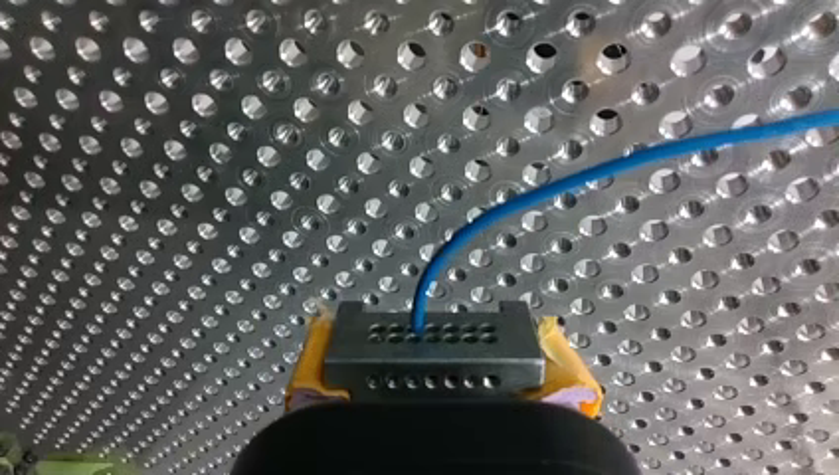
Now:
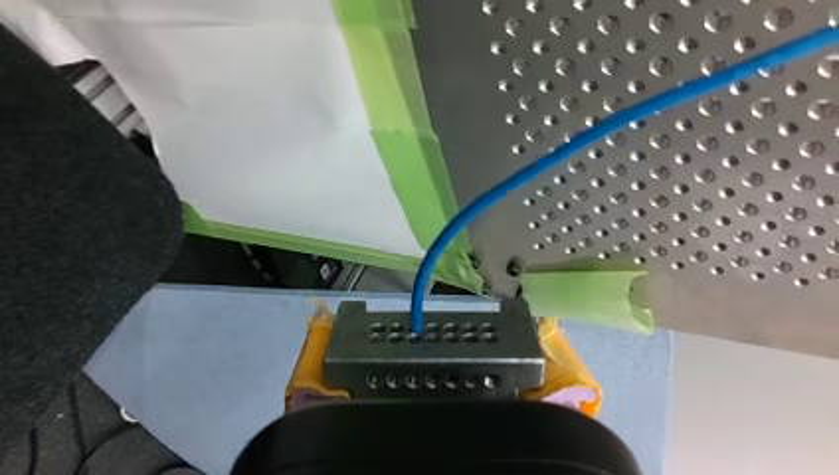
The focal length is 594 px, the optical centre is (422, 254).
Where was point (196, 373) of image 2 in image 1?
out of view
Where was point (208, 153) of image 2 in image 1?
out of view
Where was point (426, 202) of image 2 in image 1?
out of view
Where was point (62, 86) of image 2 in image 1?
out of view
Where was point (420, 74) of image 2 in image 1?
out of view
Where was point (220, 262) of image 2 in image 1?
out of view
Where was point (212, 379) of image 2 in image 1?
out of view
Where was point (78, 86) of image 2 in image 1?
out of view
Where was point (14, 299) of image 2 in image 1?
out of view
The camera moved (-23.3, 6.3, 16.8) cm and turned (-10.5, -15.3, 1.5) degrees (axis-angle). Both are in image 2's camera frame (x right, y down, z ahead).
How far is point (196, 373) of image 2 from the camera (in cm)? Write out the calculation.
In image 1: out of view, so can't triangulate
Depth by eye ≈ 62.4 cm
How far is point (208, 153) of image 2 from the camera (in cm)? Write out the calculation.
In image 1: out of view, so can't triangulate
Depth by eye ≈ 47.1 cm
